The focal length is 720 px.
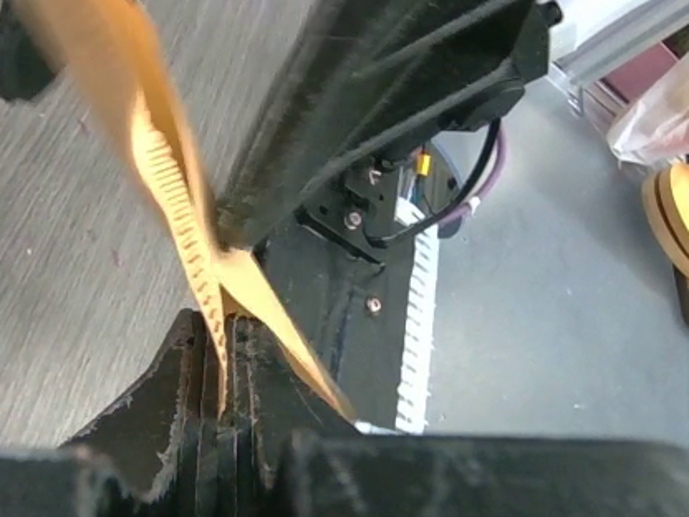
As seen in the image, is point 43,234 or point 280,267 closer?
point 43,234

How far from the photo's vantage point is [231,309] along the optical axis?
0.427 feet

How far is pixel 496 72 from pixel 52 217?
0.234 metres

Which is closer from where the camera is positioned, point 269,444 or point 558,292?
point 269,444

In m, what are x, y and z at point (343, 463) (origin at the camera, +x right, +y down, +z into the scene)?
(0.000, 0.010, 0.034)

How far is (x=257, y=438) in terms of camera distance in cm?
8.1

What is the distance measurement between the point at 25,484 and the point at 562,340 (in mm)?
571

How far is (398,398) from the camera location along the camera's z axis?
1.404ft

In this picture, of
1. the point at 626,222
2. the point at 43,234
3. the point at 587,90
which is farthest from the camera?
the point at 587,90

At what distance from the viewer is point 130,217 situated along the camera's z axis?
353 mm

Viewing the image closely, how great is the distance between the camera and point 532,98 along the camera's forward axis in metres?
0.722

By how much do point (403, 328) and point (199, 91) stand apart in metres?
0.192

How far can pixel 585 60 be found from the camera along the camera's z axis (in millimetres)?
783

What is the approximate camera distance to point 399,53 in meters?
0.137

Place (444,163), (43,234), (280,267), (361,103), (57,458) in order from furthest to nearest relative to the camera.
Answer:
1. (444,163)
2. (280,267)
3. (43,234)
4. (361,103)
5. (57,458)

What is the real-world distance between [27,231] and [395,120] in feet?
0.731

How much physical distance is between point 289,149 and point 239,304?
1.16 inches

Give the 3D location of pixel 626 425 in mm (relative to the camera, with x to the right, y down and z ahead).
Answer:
(212, 127, 586)

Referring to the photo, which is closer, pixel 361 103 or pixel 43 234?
pixel 361 103

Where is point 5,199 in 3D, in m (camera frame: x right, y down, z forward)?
(-0.156, -0.027, 0.310)

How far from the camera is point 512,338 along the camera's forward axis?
1.744 feet

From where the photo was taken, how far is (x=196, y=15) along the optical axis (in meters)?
0.449

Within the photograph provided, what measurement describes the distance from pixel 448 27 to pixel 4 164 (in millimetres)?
250
